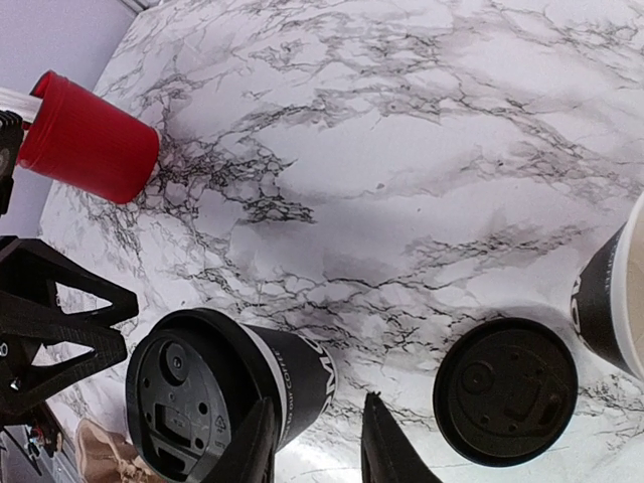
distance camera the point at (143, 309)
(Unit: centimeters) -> 32.1cm
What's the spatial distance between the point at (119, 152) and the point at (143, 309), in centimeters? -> 16.8cm
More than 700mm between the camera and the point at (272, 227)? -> No
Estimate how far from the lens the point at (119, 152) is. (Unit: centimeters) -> 32.5cm
